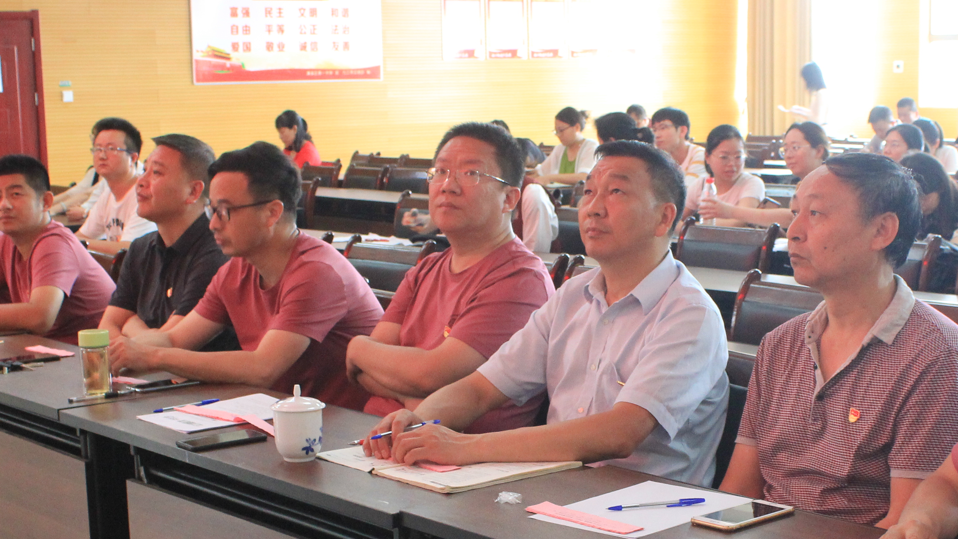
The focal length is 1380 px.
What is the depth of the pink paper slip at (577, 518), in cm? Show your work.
Edge pixels: (529, 505), (638, 531)
True size across the view ~ 16.4 cm
Apparent size = sqrt((638 - 529)**2 + (531 - 505)**2) = 112 px
Distance = focal length * true size / apparent size = 1380 * 16.4 / 112 = 202.1 cm
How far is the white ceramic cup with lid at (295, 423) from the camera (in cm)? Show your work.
Edge pixels: (298, 384), (298, 462)
True size across the view ~ 13.6 cm
Apparent size = 462 - 384 = 78 px
Distance = focal length * true size / apparent size = 1380 * 13.6 / 78 = 240.6 cm
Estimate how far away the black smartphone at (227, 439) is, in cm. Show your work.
Edge pixels: (176, 446), (262, 431)
True size across the view ~ 16.3 cm
Apparent size = sqrt((262 - 176)**2 + (446 - 431)**2) = 87 px
Distance = focal length * true size / apparent size = 1380 * 16.3 / 87 = 258.6 cm
